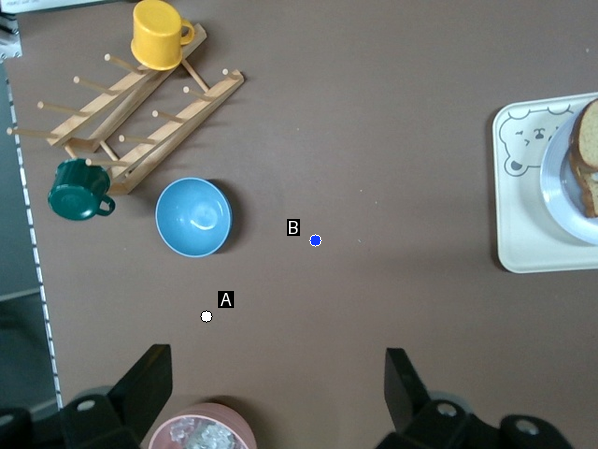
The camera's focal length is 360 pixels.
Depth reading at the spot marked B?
Looks like 63.4 cm.

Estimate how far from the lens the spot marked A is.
68.4 cm.

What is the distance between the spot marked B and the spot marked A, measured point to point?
That's roughly 25.6 cm.

